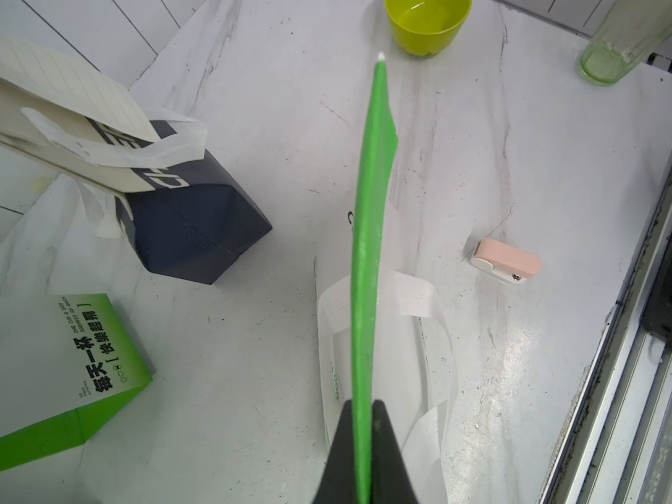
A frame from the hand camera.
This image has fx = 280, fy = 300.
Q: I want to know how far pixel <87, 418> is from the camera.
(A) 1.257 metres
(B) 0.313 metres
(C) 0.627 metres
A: B
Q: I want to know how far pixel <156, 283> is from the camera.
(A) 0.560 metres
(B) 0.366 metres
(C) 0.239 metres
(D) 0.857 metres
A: B
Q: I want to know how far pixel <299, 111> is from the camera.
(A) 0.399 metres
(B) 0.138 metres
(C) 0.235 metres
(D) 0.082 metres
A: A
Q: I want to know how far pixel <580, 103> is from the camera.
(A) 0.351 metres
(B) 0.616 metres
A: A
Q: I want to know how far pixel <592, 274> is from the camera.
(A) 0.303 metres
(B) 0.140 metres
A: A
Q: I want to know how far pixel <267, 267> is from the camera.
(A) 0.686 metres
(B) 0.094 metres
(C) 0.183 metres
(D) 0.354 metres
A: D
